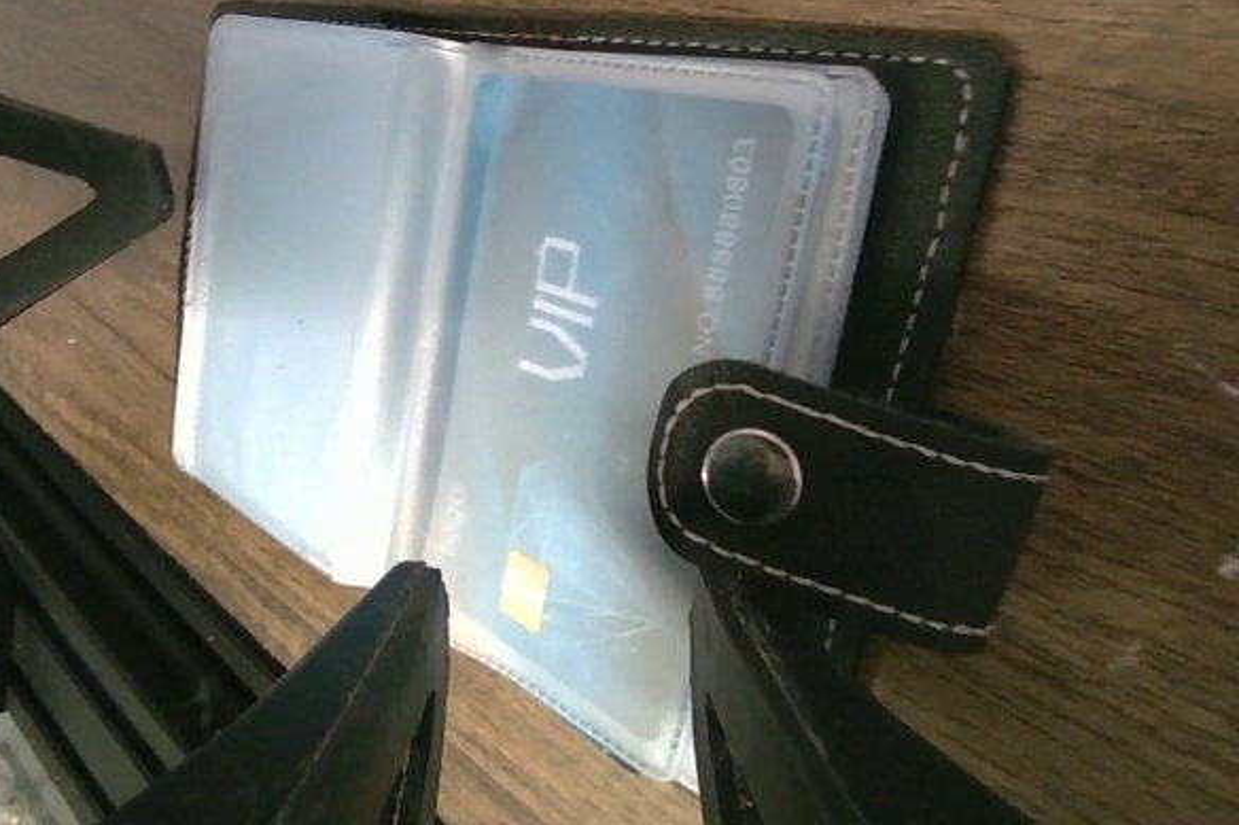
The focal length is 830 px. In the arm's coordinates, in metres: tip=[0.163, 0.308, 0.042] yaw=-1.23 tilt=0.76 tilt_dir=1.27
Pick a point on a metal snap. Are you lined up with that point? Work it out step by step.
Metal snap: at (752, 476)
Where the gripper would land if lowered straight down: (656, 572)
Error right in the picture ≈ 0.020 m
Error up in the picture ≈ 0.018 m
Picture right, in the arm's axes = (cos(yaw), sin(yaw)) = (cos(-1.23), sin(-1.23)) = (0.334, -0.942)
Picture up, in the arm's axes = (-sin(yaw), cos(yaw)) = (0.942, 0.334)
Move = error right · picture right + error up · picture up = 0.020 · (0.334, -0.942) + 0.018 · (0.942, 0.334) = (0.024, -0.013) m
New position = tip + move = (0.163, 0.308) + (0.024, -0.013) = (0.187, 0.295) m
Length of the move = √(0.024² + (-0.013)²) = 0.027 m
Lined up (within 0.02 m)? 0.027 ≥ 0.02, so no
